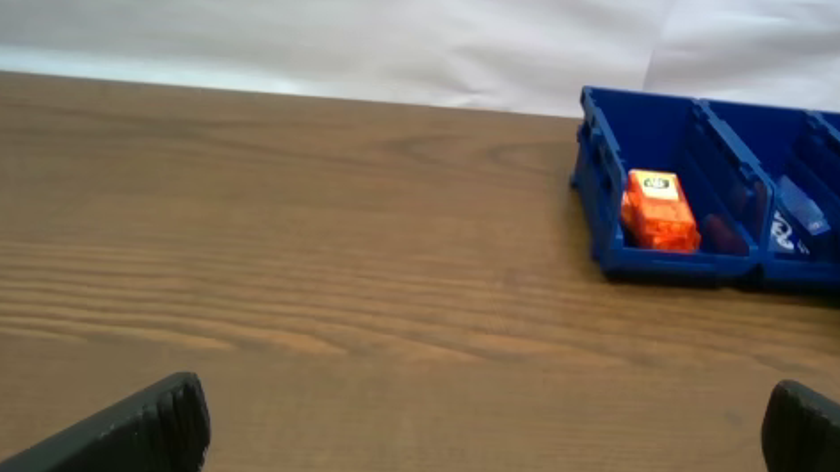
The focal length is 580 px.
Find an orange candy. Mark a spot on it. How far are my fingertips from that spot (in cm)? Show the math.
Where the fingertips would meet: pixel (474, 414), depth ≈ 9.6 cm
Orange candy: pixel (657, 218), depth ≈ 38.7 cm
Forward = object depth − fingertip depth = 38.7 − 9.6 = 29.1 cm
Right of the fingertips ≈ 12.4 cm
Down from the fingertips ≈ -2.4 cm
Distance = √(forward² + right² + down²) = √(29.1² + 12.4² + (-2.4)²) = 31.7 cm
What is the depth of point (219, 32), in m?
0.582
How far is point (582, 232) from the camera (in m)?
0.449
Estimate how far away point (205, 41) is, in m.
0.587
